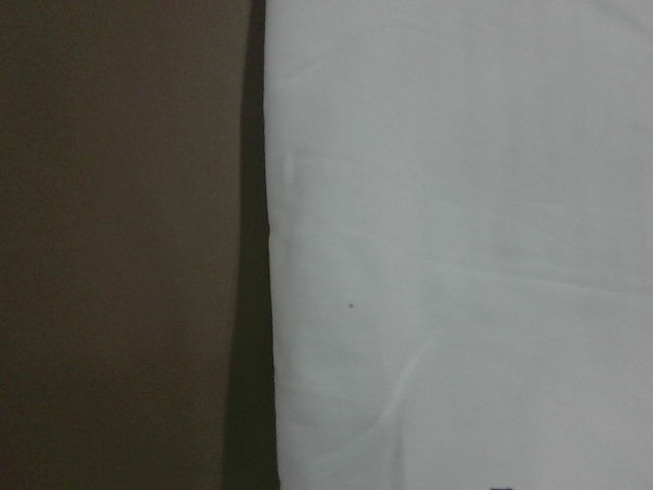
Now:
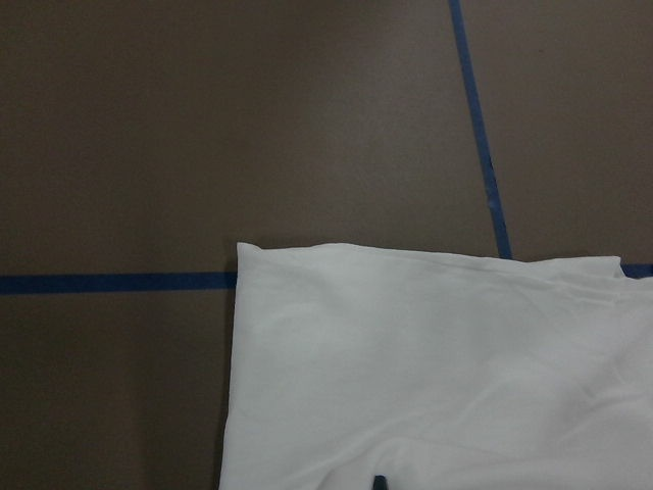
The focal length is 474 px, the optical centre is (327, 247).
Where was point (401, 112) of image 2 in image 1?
out of view
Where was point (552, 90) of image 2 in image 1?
out of view
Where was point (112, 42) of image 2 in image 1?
out of view
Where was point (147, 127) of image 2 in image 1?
out of view
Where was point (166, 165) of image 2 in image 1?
out of view
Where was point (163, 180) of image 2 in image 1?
out of view
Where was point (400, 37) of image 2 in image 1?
out of view
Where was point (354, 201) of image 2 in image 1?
out of view
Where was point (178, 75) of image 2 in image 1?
out of view
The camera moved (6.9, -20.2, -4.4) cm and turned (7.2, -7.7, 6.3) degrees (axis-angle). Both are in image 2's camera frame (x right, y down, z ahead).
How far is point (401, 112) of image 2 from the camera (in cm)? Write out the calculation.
In image 1: out of view, so can't triangulate
Depth by eye ≈ 34.1 cm
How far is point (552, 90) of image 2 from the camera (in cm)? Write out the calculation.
In image 1: out of view, so can't triangulate
Depth by eye ≈ 38.2 cm
